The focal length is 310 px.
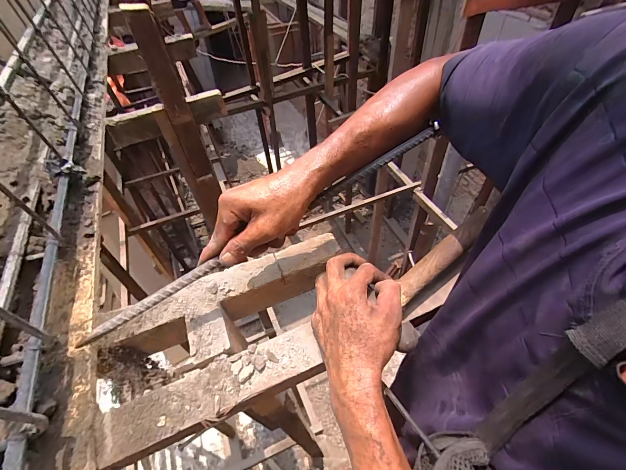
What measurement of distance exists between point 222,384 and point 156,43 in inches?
25.55

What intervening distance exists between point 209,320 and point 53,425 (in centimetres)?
17.2

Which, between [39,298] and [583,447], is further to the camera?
[39,298]

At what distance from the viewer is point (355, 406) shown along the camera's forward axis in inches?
11.13

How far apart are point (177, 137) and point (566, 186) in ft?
2.519

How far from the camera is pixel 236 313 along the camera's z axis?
42.5 cm

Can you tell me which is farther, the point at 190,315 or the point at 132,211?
the point at 132,211

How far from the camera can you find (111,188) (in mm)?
1813

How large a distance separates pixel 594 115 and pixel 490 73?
0.422 feet

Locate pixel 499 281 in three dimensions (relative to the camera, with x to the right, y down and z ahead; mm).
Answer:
(146, 36, 239)

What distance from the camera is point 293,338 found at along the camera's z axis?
1.199 feet

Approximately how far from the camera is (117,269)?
1612mm

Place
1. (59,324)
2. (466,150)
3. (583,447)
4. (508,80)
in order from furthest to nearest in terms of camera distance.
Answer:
(59,324) > (466,150) > (508,80) > (583,447)

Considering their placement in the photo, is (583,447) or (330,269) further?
(330,269)

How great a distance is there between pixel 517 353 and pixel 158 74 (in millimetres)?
774

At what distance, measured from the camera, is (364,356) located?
0.988 ft

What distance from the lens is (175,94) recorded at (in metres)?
0.697

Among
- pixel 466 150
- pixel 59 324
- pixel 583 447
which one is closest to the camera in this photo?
pixel 583 447

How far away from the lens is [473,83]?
0.304m

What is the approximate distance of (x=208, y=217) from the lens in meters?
0.943

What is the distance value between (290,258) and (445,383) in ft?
0.795

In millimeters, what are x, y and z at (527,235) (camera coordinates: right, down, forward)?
(153, 0, 219)

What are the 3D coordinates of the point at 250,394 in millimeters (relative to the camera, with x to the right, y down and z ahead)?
(-68, 174, 333)
